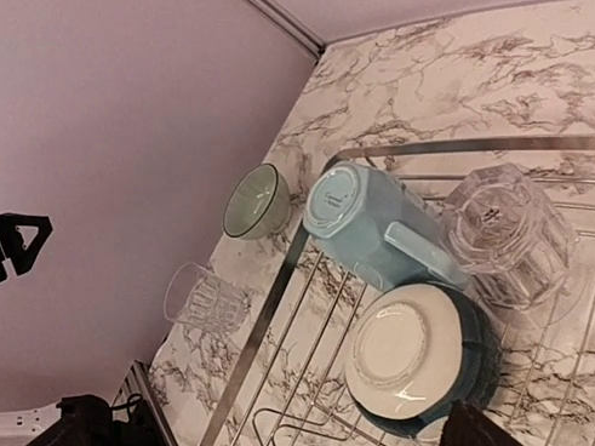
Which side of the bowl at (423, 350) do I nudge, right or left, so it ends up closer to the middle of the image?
Right
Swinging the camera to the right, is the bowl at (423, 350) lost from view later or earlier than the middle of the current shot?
Later
